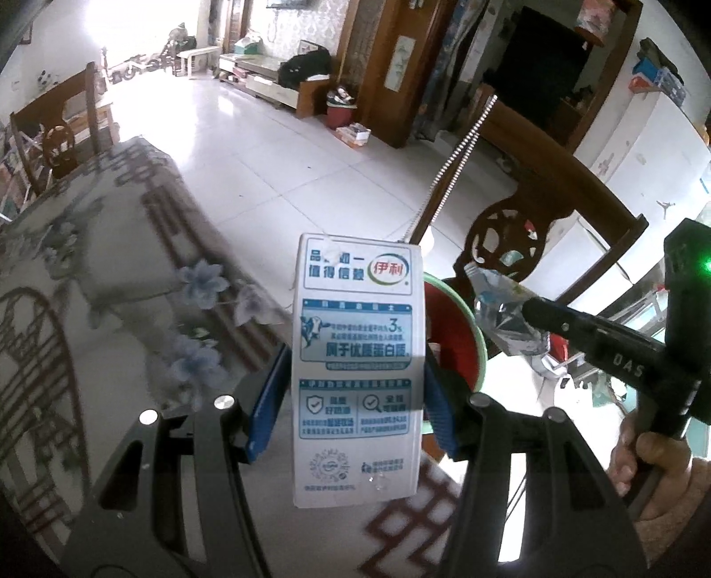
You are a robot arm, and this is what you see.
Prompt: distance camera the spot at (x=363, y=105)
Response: Roughly 1956 mm from the viewpoint.

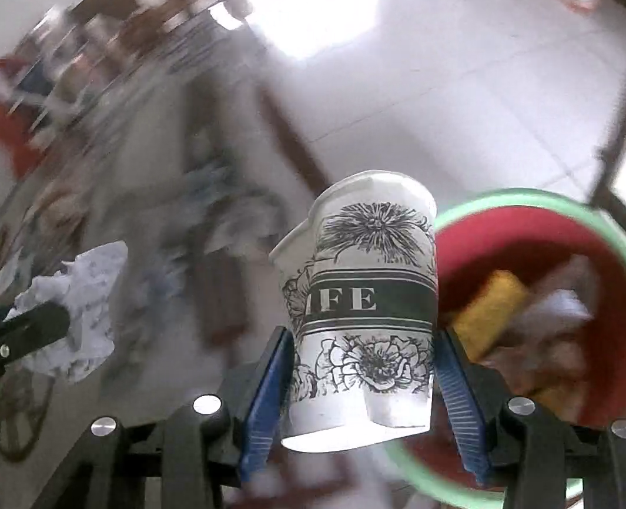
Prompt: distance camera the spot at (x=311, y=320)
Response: Roughly 106 mm from the viewpoint.

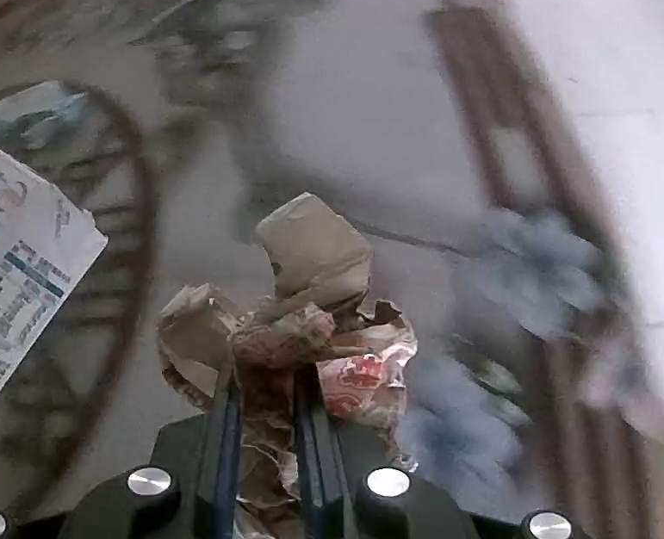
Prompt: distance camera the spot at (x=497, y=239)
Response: Roughly 247 mm from the viewpoint.

